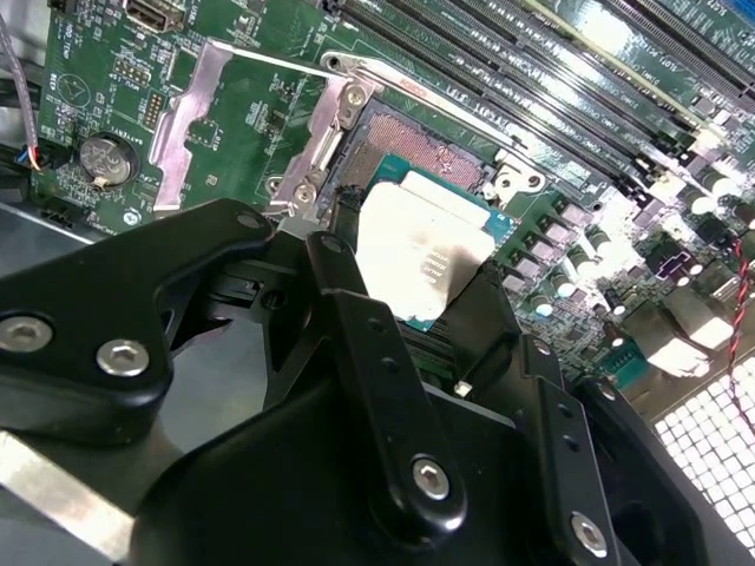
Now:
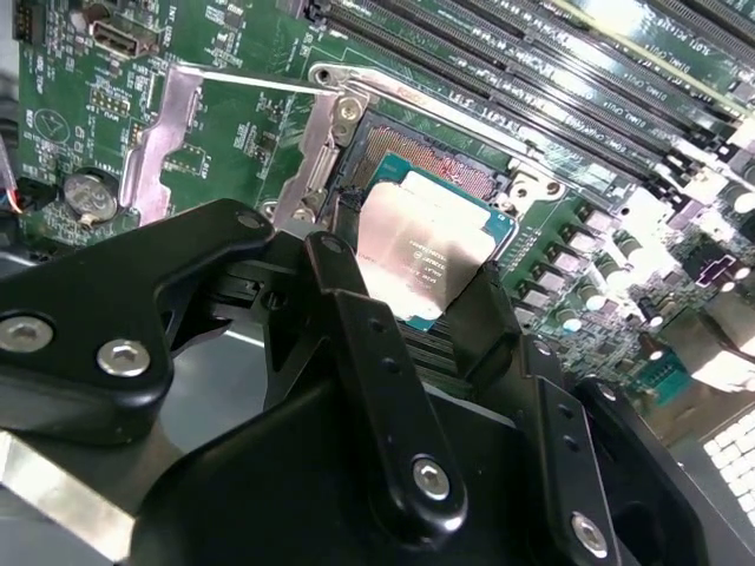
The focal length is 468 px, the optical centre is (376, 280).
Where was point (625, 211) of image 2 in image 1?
[597, 207]
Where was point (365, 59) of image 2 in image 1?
[373, 51]
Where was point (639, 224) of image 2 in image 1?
[609, 220]
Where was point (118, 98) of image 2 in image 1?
[140, 69]
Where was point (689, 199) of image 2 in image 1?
[652, 198]
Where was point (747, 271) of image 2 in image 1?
[700, 268]
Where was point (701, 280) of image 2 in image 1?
[660, 273]
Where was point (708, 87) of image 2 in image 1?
[673, 99]
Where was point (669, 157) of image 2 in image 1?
[637, 160]
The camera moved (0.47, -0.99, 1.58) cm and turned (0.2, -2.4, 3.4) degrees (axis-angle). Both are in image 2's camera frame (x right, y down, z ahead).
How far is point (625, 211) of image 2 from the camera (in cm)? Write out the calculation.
In image 1: (597, 207)
Lens distortion: small
Without the rotation = (597, 207) rotated by (-0.2, 2.4, -3.4) degrees = (617, 193)
Disparity in y = 193 - 211 = -18 px
Pixels from centre = 193 - 280 = -87 px
Depth = (focal length * move down - pixels from centre * move ahead) / disparity = (468 * (-0.99) - (-87) * 1.58) / (-18) = (-463.32 - (-137.46)) / (-18) = -325.86 / (-18) = 18.1 cm
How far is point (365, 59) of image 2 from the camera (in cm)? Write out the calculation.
In image 1: (373, 51)
Lens distortion: small
Without the rotation = (373, 51) rotated by (-0.2, 2.4, -3.4) degrees = (379, 53)
Disparity in x = 379 - 365 = 14 px
Pixels from centre = 379 - 376 = 3 px
Depth = (focal length * move right - pixels from centre * move ahead) / disparity = (468 * 0.47 - 3 * 1.58) / 14 = (219.96 - 4.74) / 14 = 215.22 / 14 = 15.4 cm
